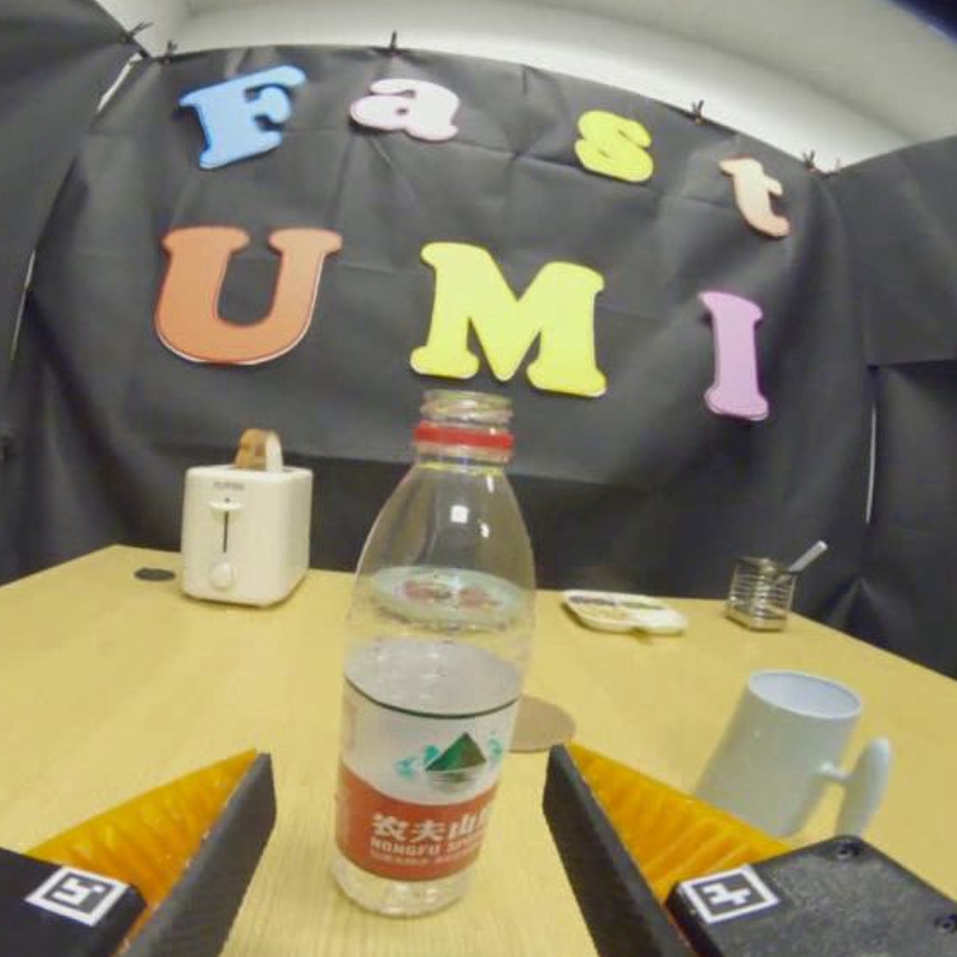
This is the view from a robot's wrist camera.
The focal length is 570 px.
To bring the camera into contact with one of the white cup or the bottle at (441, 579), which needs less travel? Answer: The bottle.
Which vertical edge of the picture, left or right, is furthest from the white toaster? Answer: Right.
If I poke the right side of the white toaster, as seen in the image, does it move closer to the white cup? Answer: No.
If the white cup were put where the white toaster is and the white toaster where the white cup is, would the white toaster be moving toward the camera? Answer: Yes.
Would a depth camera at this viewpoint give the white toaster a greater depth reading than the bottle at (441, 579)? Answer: Yes.
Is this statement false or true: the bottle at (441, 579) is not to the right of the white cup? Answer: True.
